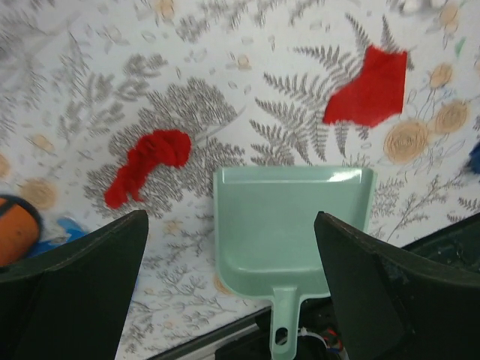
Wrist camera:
Input: Starting a slow upward pan at the bottom of the picture, which would a viewer see before the other: the handle or the mint-green dustpan?
Output: The handle
Input: If horizontal pixel positions are counted from the image's right edge, is the handle's value larger or smaller than the gripper's?
Output: Smaller
Input: Suppose the picture is rotated 360 degrees. Which side of the gripper would the handle then be on, right or left?
Output: Right
